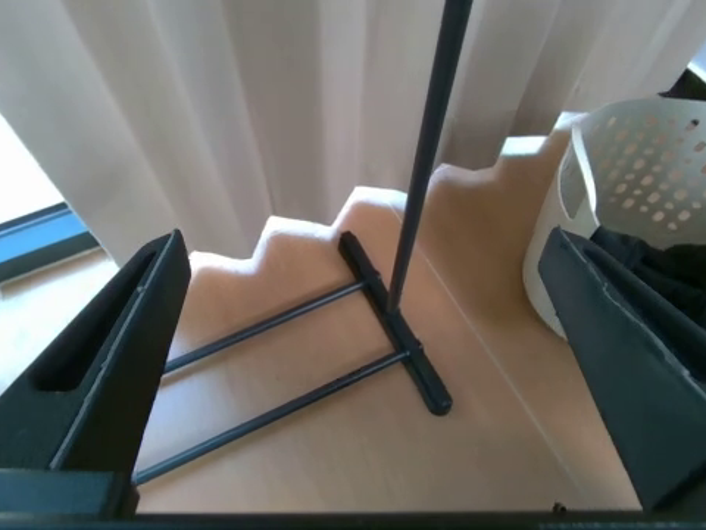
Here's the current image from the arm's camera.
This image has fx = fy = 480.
Along the camera's viewing axis, the point at column 371, row 239 is 106.6cm out.
In this image, the depth of the point at column 314, row 58 is roughly 69.4cm.
The range offset of the point at column 150, row 122 beyond the point at column 439, row 90 is 18.7cm.
From where the picture was taken, the point at column 414, row 383 is about 90.0cm away.
From the lens, the point at column 375, row 180 is about 105.7cm away.
The photo places the point at column 508, row 264 at a depth of 104.4cm.
